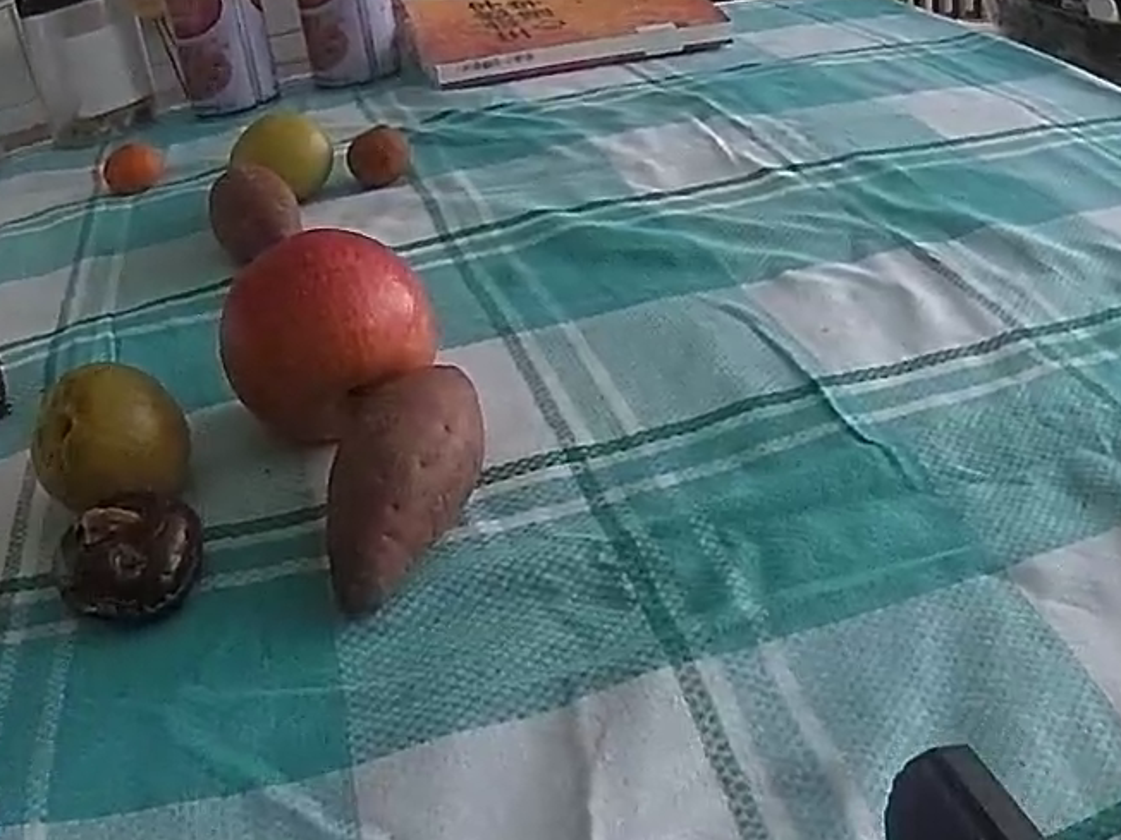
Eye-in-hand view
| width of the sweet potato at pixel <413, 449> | 3.7 cm |
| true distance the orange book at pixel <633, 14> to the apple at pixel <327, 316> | 48.0 cm |
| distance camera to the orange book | 67.8 cm |
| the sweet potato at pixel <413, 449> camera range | 28.0 cm |
